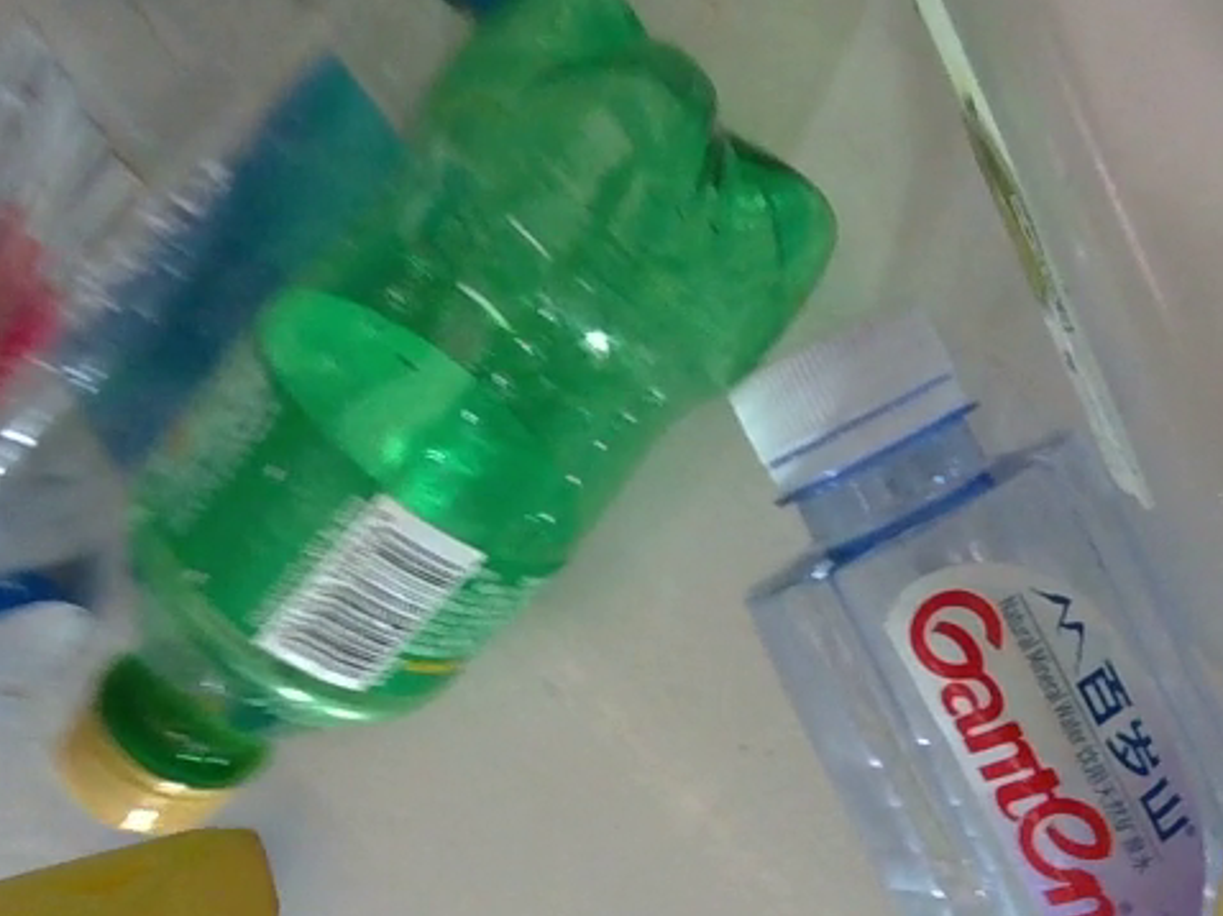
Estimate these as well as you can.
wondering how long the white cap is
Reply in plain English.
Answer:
Lengthwise, the white cap comes in at around 1.2 inches.
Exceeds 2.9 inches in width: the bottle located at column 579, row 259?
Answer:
no
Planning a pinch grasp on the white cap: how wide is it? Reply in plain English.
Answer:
To fit around the white cap, the fingers should spread 0.6 inches.
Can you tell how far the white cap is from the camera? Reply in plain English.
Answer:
Looking through the camera, the white cap is about 5.3 inches away.
